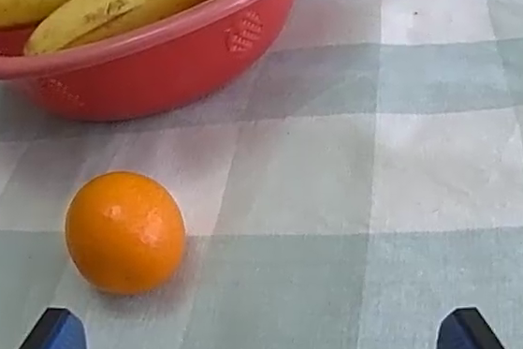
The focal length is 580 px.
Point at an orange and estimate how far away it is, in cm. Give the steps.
Pixel: (123, 227)
Edge pixels: (124, 171), (124, 293)
Apparent size = 293 - 171 = 122 px
Real size ~ 3.8 cm
Depth = focal length * real size / apparent size = 580 * 3.8 / 122 = 18.1 cm
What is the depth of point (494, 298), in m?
0.15
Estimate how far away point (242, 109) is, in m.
0.24
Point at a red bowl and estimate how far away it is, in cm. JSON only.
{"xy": [159, 67], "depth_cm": 20.8}
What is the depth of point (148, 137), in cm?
24.0
